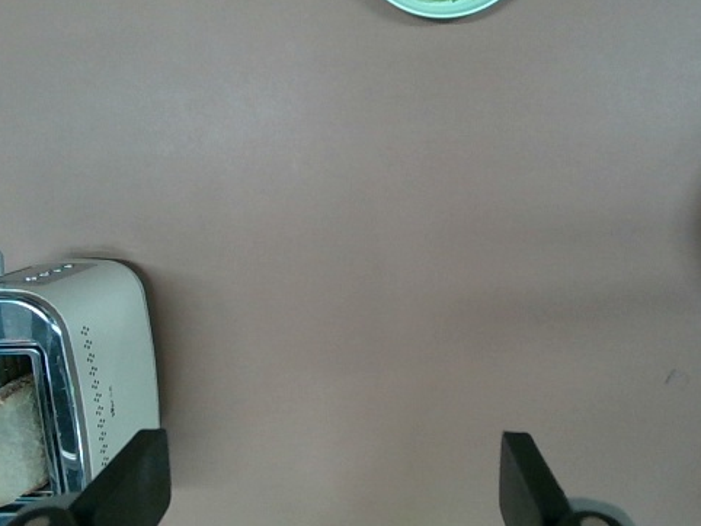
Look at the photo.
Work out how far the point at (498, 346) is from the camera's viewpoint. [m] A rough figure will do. Somewhere near 0.65 meters.
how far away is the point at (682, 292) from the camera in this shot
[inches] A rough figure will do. Depth: 24 inches.
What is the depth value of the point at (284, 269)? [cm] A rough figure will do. Around 65 centimeters.
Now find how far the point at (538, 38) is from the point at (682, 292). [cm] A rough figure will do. About 32 centimeters.
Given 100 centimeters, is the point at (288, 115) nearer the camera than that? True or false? True
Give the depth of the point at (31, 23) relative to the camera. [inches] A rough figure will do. 24 inches or so.
